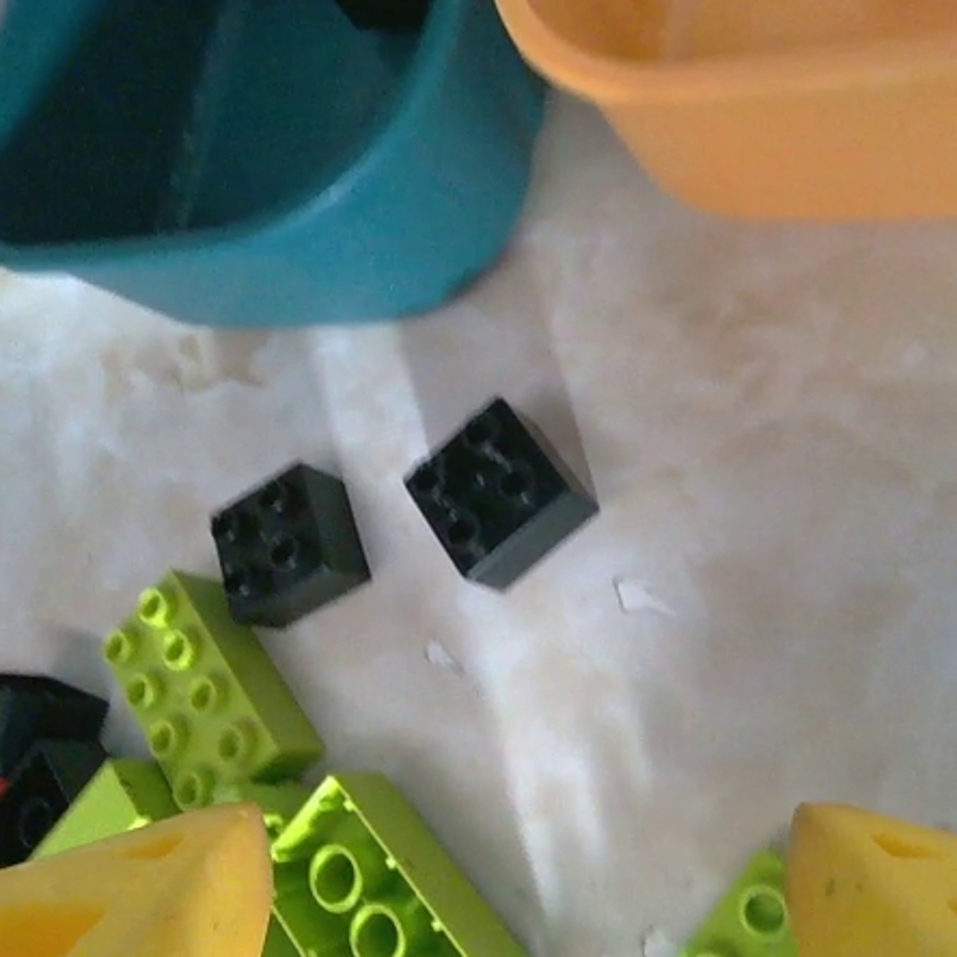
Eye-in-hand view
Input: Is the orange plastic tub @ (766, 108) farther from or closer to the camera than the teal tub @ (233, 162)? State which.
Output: closer
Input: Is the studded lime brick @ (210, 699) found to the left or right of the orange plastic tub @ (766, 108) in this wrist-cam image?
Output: left
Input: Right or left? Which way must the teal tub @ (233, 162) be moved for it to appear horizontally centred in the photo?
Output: right
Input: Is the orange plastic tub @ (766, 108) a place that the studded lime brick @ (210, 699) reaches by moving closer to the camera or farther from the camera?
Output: closer
